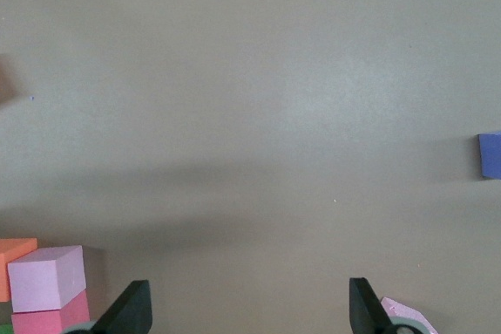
In the wrist cam view, is the pink block at (36, 329) up or down from where the gripper points, and by how much? down 17.9 cm
30 cm forward along the gripper axis — would that still leave it short of the purple block at (47, 278)? (Y/N) N
From the jaws, how far left or right is the purple block at (47, 278)? left 26.5 cm
Work out how far left or right the pink block at (36, 329) is from the claw. left 28.2 cm
